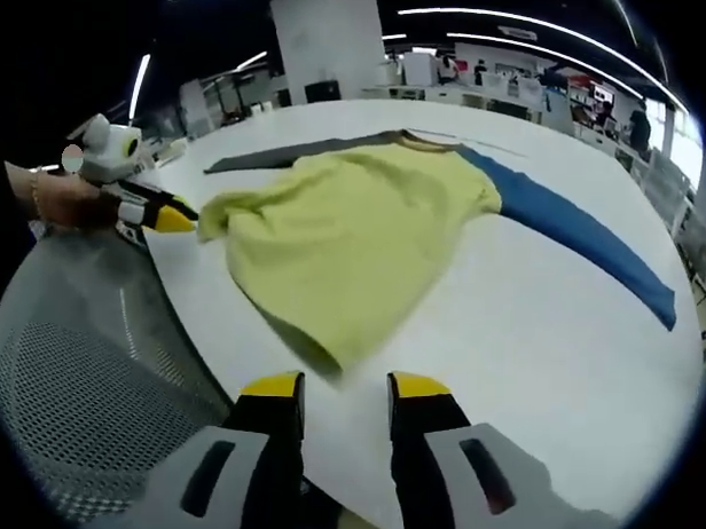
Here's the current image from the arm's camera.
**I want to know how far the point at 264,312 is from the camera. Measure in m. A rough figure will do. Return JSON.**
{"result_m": 0.18}

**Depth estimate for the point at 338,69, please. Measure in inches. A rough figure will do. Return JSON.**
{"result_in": 88}

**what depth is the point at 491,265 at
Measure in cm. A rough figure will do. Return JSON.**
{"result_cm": 18}

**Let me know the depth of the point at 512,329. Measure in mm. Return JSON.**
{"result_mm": 137}

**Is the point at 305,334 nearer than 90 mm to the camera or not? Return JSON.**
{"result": false}

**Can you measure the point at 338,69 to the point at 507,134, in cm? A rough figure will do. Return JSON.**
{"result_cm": 274}

